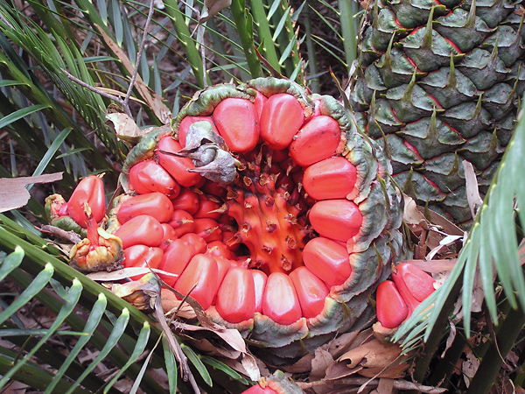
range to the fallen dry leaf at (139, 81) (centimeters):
57
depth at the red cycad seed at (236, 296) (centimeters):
44
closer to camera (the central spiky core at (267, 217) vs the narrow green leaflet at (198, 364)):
narrow green leaflet
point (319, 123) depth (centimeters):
45
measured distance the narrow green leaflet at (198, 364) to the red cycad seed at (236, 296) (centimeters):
5
